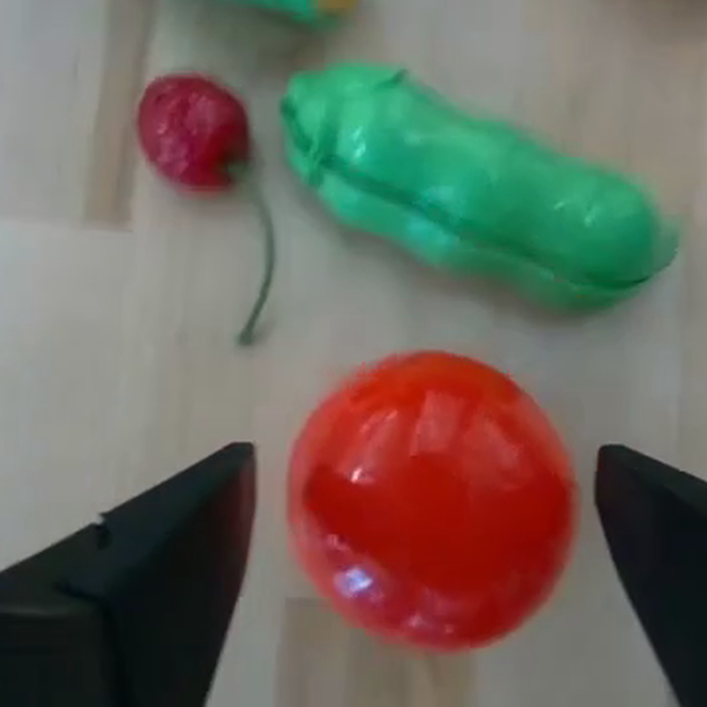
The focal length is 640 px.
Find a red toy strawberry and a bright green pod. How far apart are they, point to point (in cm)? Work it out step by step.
Red toy strawberry: pixel (193, 116), depth ≈ 13.3 cm
Bright green pod: pixel (429, 175), depth ≈ 12.4 cm
Gap in the image plane ≈ 5.1 cm
Depth gap = 13.3 - 12.4 = 0.9 cm
Total distance = sqrt(gap in the image plane^2 + depth gap^2) = sqrt(5.1^2 + 0.9^2) = 5.2 cm
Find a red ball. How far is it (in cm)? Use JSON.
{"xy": [433, 491], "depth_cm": 9.9}
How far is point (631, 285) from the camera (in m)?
0.13
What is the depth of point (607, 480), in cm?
10.2
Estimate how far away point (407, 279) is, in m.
0.15
